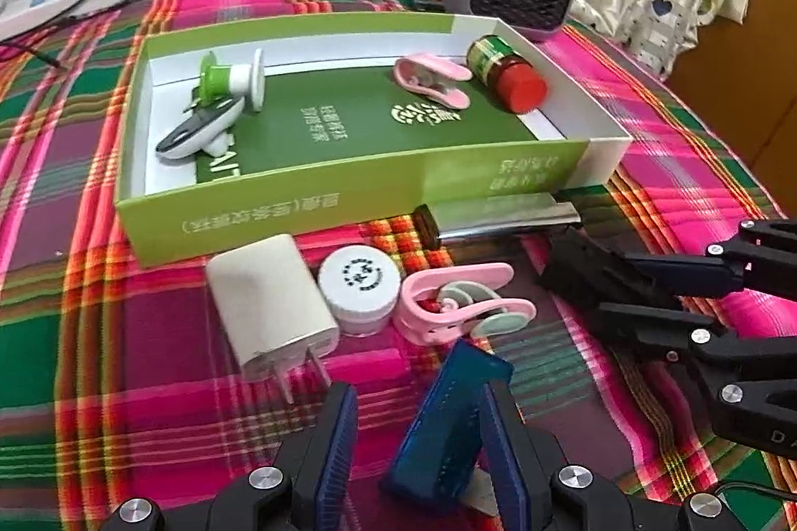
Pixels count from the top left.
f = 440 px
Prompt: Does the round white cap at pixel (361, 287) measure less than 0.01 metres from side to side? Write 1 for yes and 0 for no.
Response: 0

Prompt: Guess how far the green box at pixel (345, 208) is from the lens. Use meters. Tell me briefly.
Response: Close to 0.166 metres.

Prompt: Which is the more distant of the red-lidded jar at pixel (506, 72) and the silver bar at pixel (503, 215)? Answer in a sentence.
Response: It would be the red-lidded jar.

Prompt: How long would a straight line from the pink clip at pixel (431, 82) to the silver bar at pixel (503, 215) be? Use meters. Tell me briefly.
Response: Around 0.105 metres, point to point.

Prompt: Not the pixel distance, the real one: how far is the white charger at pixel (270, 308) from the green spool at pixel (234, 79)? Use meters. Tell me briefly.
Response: Looks like 0.133 metres.

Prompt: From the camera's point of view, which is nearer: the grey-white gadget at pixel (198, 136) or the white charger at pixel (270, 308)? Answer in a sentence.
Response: The white charger is closest.

